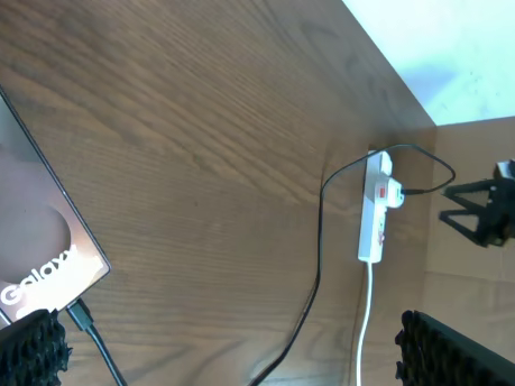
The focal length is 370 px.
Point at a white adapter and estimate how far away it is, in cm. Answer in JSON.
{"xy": [384, 196], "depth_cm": 63.2}
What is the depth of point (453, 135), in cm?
99.0
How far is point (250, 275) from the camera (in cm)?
43.7
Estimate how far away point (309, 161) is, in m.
0.529
